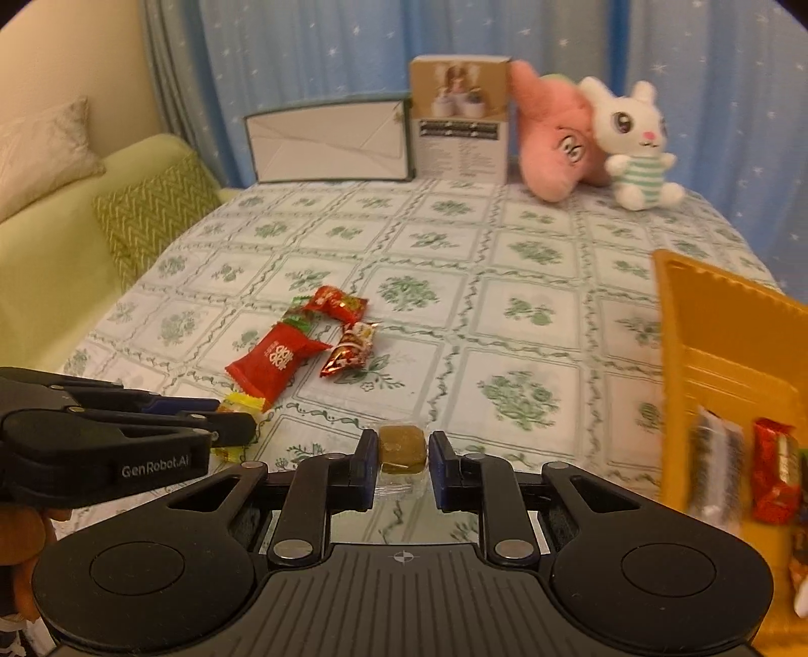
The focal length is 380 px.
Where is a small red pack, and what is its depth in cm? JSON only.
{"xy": [329, 299], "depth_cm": 28.9}
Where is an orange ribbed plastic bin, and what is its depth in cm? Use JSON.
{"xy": [719, 366], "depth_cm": 22.6}
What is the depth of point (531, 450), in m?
0.205
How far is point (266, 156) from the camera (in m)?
0.539
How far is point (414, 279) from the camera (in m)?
0.332
